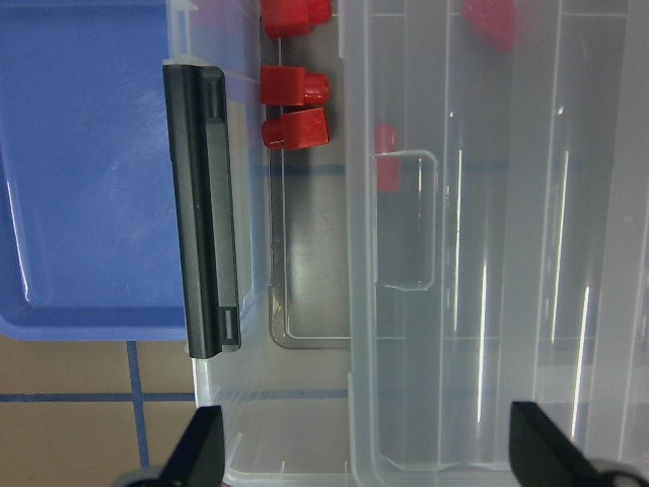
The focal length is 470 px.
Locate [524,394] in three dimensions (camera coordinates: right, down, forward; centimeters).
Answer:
(20.7, 16.0, 49.6)

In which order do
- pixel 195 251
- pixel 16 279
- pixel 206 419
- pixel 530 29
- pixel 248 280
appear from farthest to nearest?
pixel 16 279
pixel 530 29
pixel 248 280
pixel 195 251
pixel 206 419

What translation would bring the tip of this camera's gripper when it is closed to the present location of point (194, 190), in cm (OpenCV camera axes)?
(-9.1, -8.9, 11.4)

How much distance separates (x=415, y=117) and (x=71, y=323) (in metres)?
0.39

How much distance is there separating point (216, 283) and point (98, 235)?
9.35 inches

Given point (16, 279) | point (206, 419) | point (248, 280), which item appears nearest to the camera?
point (206, 419)

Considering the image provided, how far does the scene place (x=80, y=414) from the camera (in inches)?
19.93

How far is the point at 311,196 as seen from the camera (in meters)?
0.45

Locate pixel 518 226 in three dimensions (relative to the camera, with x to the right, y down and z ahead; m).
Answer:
(0.185, -0.015, 0.457)

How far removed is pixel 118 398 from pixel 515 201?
45.8cm

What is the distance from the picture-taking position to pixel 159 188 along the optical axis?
45.0 centimetres

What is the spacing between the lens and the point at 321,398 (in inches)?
19.55

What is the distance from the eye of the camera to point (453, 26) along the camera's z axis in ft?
1.36

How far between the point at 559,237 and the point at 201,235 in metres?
0.35

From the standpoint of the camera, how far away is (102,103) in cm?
43.3

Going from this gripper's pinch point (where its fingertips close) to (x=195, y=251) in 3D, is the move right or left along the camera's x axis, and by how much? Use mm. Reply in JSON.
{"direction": "left", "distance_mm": 91}

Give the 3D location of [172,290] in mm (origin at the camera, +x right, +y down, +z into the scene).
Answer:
(-157, 48, 472)

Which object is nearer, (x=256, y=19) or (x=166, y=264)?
(x=256, y=19)

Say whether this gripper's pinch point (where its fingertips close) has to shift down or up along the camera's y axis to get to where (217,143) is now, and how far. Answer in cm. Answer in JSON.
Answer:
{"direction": "up", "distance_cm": 11.7}

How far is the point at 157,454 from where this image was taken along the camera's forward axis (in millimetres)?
517

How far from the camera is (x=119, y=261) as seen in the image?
46.6 cm

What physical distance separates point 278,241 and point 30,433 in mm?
352

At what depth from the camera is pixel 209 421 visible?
134mm

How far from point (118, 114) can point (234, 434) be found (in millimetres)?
303

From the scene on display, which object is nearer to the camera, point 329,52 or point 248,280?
point 248,280

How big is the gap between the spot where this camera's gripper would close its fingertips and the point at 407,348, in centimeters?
33.6
